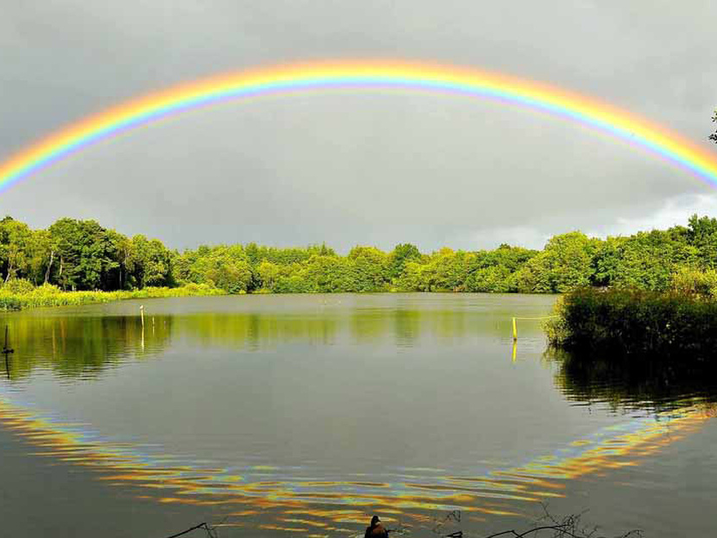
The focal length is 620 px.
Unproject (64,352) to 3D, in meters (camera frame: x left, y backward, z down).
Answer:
(19.74, -40.63, 5.61)

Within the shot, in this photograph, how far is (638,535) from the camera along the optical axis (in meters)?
11.2

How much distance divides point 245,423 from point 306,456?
15.9 ft

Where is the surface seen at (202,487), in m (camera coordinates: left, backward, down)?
(3.43, -13.46, 4.81)

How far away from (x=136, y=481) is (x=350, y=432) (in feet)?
23.8

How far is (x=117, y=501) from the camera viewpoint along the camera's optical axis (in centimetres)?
1253

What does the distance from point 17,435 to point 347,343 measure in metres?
30.9

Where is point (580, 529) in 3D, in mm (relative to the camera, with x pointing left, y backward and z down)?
(-3939, -11298, 4635)

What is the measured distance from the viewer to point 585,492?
44.0ft

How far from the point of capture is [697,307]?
31518 millimetres

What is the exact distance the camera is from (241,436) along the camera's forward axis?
18.6 meters

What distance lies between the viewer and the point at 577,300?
1673 inches

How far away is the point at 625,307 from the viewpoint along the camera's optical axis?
37.9 m

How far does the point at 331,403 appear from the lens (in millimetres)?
24260

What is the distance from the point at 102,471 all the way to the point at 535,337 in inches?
1663

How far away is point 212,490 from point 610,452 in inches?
412

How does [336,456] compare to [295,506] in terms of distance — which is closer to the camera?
[295,506]

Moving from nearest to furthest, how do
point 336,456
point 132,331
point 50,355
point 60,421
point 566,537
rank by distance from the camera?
1. point 566,537
2. point 336,456
3. point 60,421
4. point 50,355
5. point 132,331

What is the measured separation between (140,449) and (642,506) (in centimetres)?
1245

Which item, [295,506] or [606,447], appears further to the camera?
[606,447]

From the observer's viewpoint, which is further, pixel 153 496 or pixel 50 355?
pixel 50 355

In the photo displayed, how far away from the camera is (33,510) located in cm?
1231

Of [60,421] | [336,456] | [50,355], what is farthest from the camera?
[50,355]
